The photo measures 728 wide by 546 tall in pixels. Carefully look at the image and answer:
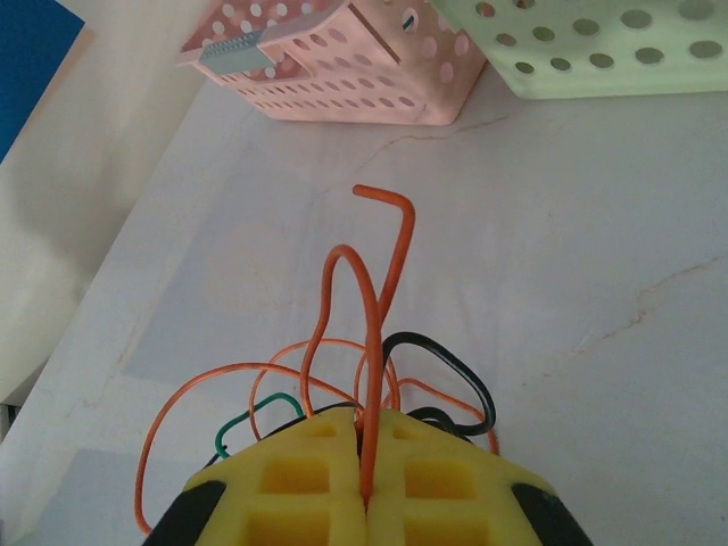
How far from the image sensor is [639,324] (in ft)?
0.425

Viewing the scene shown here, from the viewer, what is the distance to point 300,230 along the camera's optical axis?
0.272 m

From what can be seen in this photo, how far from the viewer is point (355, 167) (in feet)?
0.848

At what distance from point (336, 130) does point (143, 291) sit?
0.240 meters

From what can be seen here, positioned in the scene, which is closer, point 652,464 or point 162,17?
point 652,464

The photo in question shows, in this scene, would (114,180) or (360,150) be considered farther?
(114,180)

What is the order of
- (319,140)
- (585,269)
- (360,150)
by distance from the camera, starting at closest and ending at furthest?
1. (585,269)
2. (360,150)
3. (319,140)

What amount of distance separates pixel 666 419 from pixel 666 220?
6.0 cm

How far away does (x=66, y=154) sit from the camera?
1.873 ft

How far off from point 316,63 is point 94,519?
320 millimetres

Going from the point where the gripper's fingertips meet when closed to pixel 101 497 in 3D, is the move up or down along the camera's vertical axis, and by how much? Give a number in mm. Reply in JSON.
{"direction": "down", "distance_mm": 120}

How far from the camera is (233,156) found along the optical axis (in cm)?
39.2

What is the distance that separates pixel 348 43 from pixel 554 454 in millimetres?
167

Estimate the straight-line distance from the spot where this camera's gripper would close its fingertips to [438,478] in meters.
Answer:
0.024

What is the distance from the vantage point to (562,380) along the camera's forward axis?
5.42 inches

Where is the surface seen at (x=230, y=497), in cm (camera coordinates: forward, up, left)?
(6.0, -3.1, 1.8)

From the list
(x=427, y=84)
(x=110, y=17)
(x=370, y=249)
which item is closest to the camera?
(x=427, y=84)

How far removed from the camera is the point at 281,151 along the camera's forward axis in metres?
0.331

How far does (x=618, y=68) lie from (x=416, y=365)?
126mm

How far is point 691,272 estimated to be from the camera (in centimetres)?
12.6

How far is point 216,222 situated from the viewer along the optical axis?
0.359 metres

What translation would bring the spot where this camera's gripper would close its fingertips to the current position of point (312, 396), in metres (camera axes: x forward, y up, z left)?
(0.114, -0.024, 0.024)

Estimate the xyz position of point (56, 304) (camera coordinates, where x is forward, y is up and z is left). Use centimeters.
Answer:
(60.4, -4.3, 41.7)

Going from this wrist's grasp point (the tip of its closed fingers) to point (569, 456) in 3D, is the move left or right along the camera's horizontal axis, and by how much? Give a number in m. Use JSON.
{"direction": "right", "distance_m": 0.059}

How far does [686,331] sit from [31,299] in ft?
2.297

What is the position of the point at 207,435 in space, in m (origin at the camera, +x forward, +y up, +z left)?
(0.250, -0.091, 0.087)

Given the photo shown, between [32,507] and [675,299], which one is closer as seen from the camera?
[675,299]
